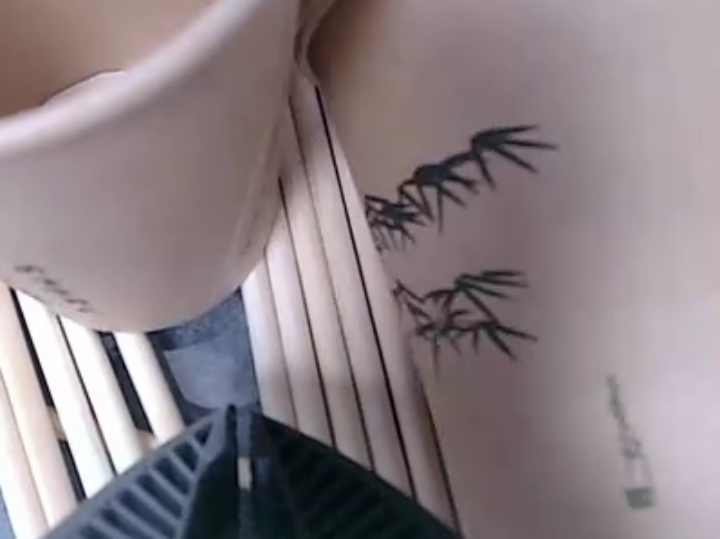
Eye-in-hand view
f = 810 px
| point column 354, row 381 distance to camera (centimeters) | 15.1 |
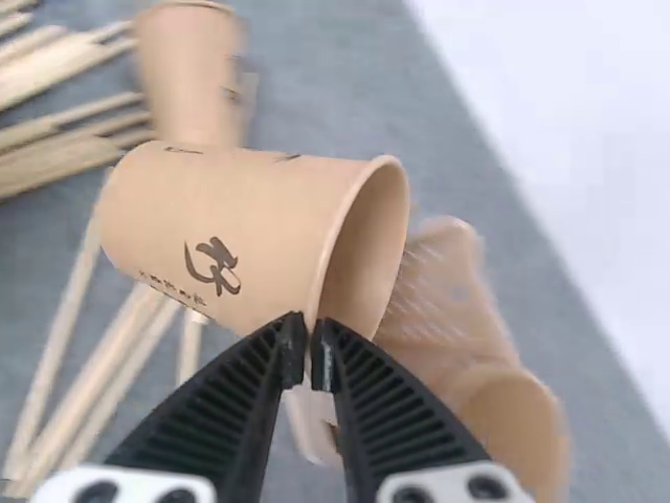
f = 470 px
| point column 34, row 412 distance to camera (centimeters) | 27.7 |
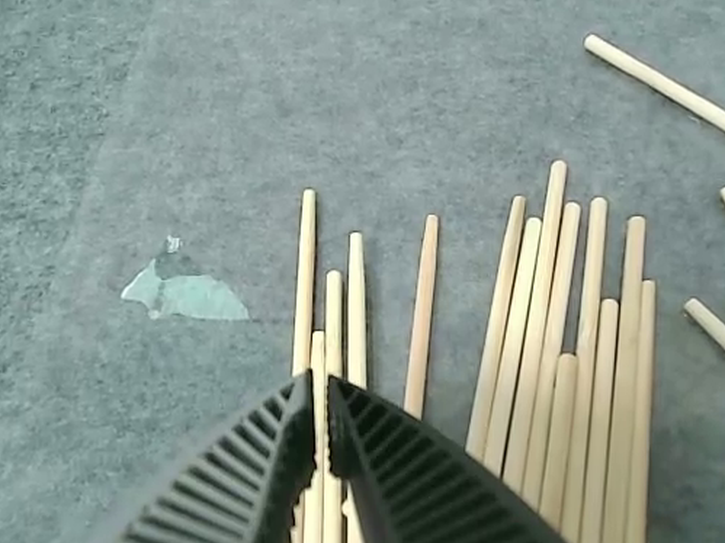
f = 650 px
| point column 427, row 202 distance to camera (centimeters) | 24.0 |
